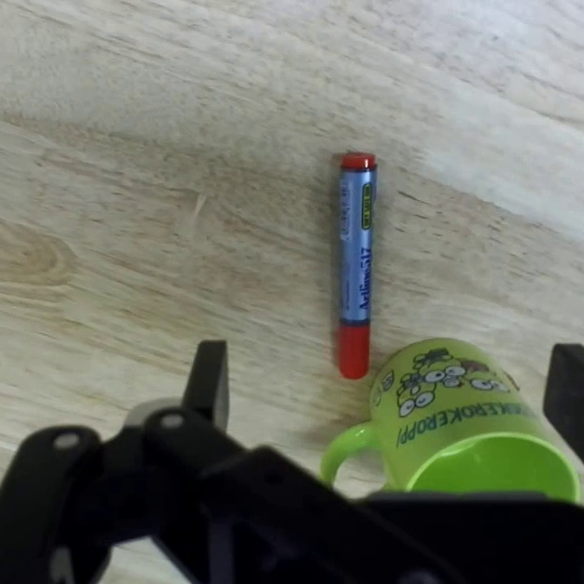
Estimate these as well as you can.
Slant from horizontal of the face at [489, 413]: 89°
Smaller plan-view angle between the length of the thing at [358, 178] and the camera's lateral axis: 89°
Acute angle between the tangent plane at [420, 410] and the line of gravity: 1°
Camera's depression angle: 68°
